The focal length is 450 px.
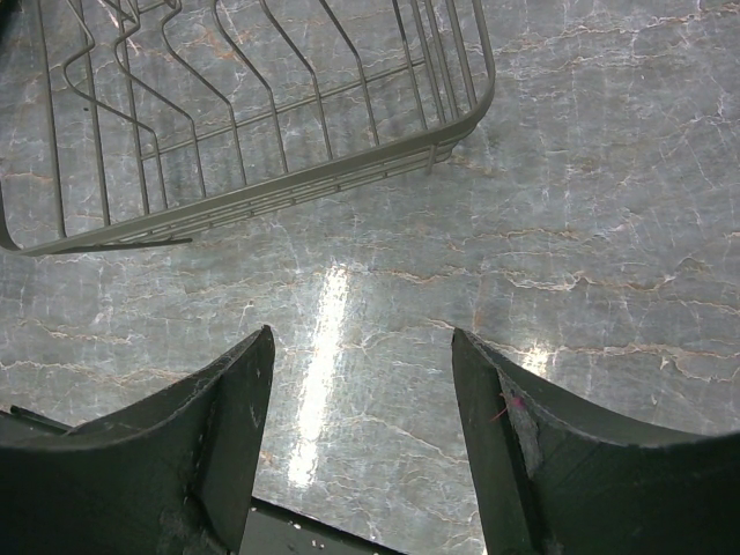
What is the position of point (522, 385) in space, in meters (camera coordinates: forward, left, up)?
(0.096, -0.033, -0.023)

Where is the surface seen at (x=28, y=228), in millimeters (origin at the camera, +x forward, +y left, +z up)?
(362, 275, 41)

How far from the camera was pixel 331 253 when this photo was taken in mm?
298

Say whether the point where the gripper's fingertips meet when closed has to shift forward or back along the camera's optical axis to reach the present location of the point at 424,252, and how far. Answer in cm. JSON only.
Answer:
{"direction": "forward", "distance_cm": 13.4}

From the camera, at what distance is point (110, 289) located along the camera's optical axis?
33.8 centimetres

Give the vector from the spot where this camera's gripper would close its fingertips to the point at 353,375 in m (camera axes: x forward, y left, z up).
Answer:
(0.140, 0.008, -0.041)

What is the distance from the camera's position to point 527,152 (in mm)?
272

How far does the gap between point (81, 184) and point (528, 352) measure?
35.1 centimetres

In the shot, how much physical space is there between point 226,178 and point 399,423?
205mm

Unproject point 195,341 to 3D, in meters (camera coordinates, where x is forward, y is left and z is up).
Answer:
(0.318, 0.121, -0.044)

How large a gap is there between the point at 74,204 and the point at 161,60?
130 millimetres

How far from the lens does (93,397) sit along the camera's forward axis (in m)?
0.336

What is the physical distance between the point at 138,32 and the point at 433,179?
0.263m

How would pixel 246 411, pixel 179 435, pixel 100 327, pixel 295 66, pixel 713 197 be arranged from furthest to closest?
pixel 100 327, pixel 295 66, pixel 713 197, pixel 246 411, pixel 179 435

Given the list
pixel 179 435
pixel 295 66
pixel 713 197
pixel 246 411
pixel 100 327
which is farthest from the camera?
pixel 100 327

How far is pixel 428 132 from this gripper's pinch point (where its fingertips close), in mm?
83

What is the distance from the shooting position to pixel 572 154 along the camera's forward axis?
0.266 meters

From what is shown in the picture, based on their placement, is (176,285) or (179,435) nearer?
(179,435)

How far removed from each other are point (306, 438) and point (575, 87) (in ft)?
0.900

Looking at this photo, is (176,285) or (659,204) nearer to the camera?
(659,204)

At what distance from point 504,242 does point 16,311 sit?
1.238 feet

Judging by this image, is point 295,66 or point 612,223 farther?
point 295,66

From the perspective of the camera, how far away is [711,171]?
24.8 cm

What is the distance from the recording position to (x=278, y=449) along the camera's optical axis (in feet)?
0.977

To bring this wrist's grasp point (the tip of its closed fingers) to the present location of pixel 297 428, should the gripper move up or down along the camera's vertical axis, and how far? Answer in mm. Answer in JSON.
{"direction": "down", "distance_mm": 77}

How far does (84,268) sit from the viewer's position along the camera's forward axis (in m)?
0.345

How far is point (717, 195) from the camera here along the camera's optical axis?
0.246 metres
